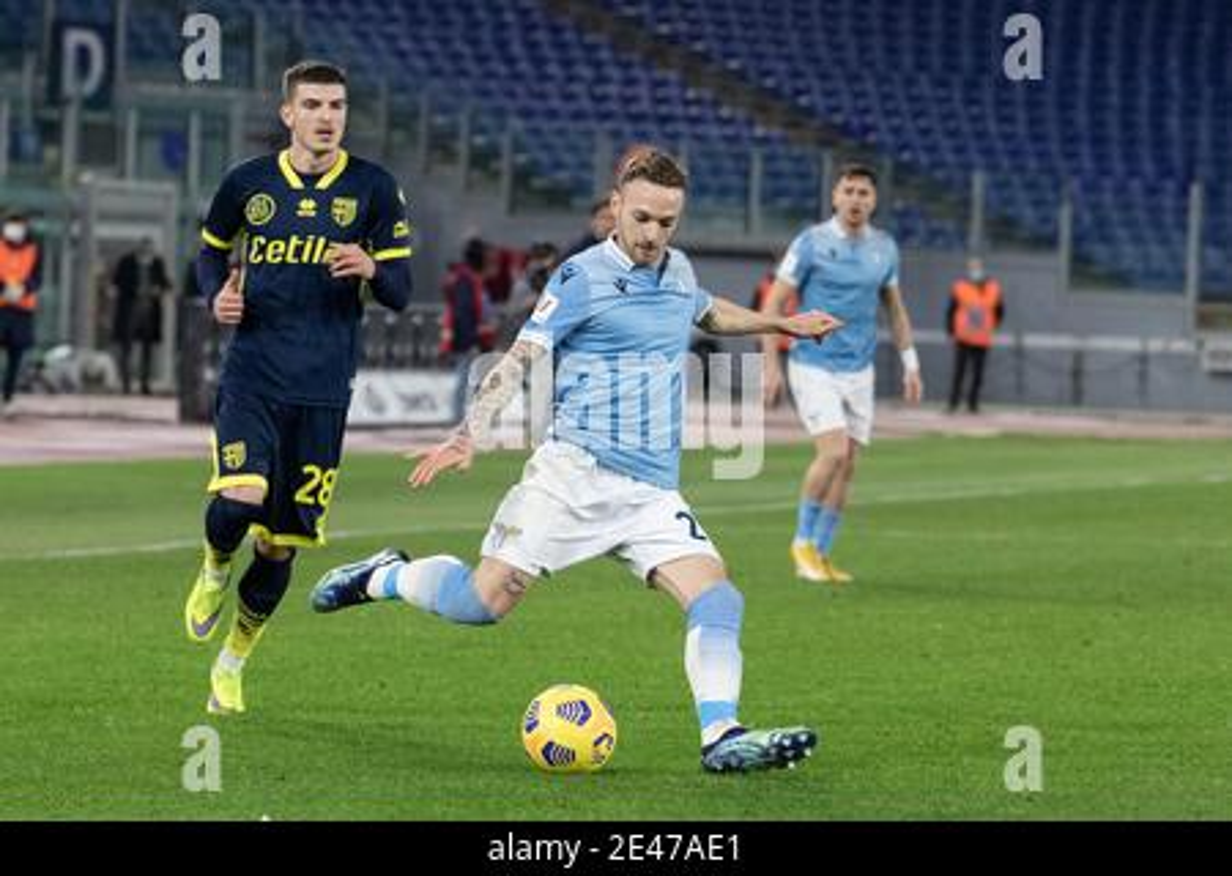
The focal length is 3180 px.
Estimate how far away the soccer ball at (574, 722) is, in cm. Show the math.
Opposite edges: (520, 729), (617, 729)
True size ≈ 30.6 cm
Size in the image = 617 − 520 = 97 px
Depth = focal length × true size ÷ size in the image = 3180 × 30.6 ÷ 97 = 1003.2 cm
